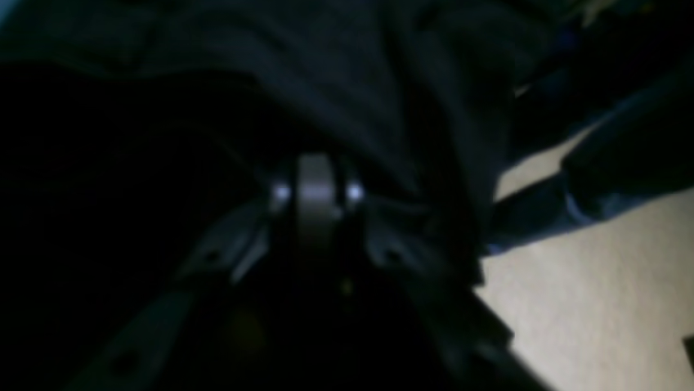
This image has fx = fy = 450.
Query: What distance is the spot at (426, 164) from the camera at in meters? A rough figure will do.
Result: I'd say 0.20 metres.
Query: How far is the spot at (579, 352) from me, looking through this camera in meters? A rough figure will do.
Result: Approximately 1.31 metres.
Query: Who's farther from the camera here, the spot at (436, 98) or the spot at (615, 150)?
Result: The farther one is the spot at (615, 150).
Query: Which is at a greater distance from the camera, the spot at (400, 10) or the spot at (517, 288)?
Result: The spot at (517, 288).
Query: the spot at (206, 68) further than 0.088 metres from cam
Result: Yes
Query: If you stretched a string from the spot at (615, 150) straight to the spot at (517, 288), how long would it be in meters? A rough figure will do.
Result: About 0.60 metres.
